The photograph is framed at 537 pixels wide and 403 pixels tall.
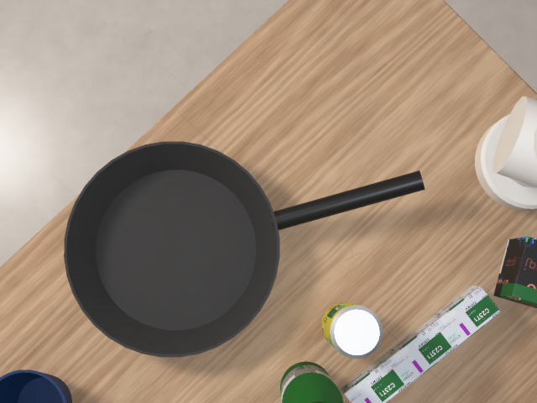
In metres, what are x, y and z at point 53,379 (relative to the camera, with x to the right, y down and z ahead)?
(-0.230, 0.189, 0.886)

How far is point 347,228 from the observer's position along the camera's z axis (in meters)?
0.97

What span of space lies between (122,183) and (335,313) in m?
0.29

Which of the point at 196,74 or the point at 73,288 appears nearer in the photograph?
the point at 73,288

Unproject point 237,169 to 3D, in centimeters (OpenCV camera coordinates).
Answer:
(-3.4, -3.6, 93.3)

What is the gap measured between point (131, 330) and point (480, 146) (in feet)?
1.48

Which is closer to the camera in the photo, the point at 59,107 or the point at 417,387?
the point at 417,387

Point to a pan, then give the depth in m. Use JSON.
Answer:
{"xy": [185, 245], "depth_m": 0.962}

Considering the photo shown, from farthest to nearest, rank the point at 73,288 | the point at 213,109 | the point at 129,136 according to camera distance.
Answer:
1. the point at 129,136
2. the point at 213,109
3. the point at 73,288

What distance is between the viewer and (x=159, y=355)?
0.91 meters

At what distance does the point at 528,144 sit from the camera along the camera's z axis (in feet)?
2.74

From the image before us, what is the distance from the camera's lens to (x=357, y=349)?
2.701ft

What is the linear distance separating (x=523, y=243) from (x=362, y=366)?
8.96 inches

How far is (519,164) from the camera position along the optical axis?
2.782ft

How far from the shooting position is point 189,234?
96.4cm

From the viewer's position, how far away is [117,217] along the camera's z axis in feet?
3.17

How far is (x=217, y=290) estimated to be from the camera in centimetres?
95.8

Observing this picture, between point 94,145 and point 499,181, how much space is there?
953 mm

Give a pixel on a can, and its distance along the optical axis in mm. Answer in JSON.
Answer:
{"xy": [352, 329], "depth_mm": 825}
